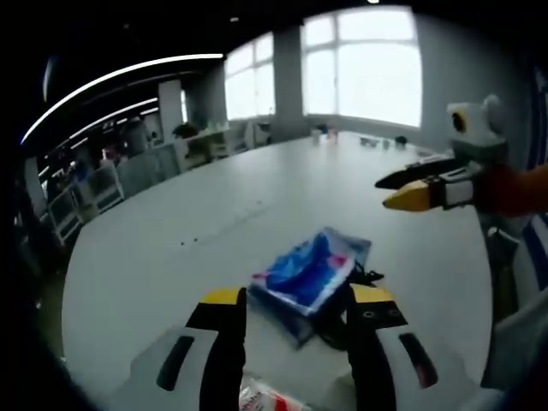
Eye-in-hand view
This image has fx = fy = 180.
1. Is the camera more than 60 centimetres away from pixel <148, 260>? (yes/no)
No.
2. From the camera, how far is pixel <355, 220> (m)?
Around 0.405 metres.
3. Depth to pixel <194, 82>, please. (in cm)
Around 410.1 centimetres.
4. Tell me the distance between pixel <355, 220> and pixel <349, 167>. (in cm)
Around 40.1 centimetres.
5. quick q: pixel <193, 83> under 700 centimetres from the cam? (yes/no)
Yes.
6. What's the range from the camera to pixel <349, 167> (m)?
Around 0.733 metres.
